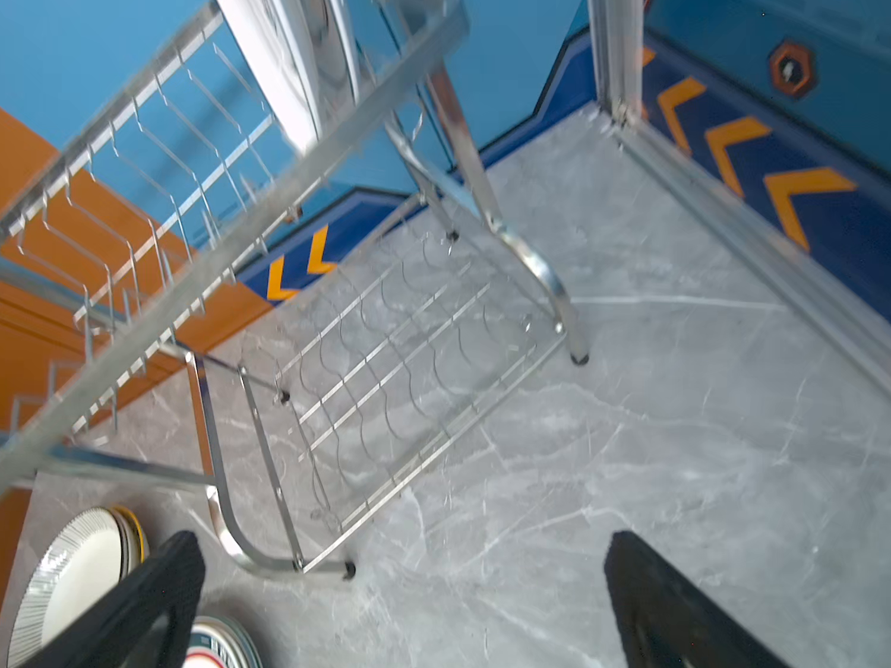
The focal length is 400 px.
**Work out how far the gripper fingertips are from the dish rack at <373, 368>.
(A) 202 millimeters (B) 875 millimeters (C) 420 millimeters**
C

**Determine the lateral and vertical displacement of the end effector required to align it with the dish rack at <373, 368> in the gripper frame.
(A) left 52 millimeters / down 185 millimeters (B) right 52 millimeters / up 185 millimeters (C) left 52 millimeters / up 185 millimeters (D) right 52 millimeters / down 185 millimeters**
A

